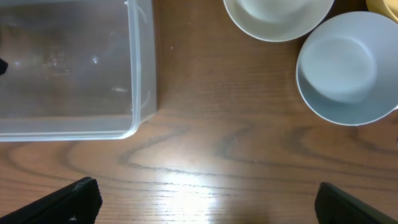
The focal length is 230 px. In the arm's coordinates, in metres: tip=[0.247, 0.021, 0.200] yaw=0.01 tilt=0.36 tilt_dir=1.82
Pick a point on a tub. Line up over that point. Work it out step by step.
Tub: at (60, 68)
Going straight down, the gripper lands at: (219, 128)
Error right in the image ≈ -0.223 m
Error up in the image ≈ 0.081 m
Image right, in the arm's axes = (cos(yaw), sin(yaw)) = (cos(0.01), sin(0.01)) = (1.000, 0.010)
Image up, in the arm's axes = (-sin(yaw), cos(yaw)) = (-0.010, 1.000)
Move = error right × image right + error up × image up = -0.223 × (1.000, 0.010) + 0.081 × (-0.010, 1.000) = (-0.224, 0.079) m
New position = tip + move = (0.247, 0.021) + (-0.224, 0.079) = (0.023, 0.100) m
Length of the move = √((-0.224)² + 0.079²) = 0.238 m
Lined up before moving (within 0.02 m)? 0.238 ≥ 0.02, so no
